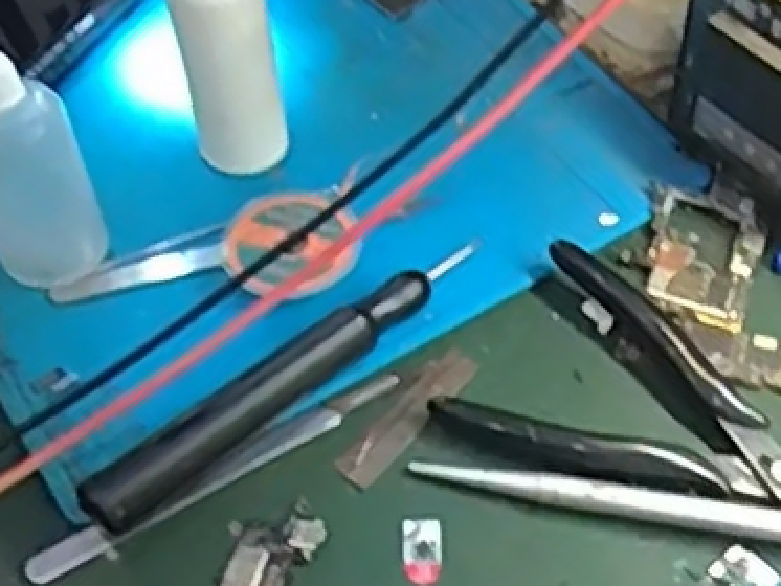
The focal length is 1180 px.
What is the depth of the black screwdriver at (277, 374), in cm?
36.2
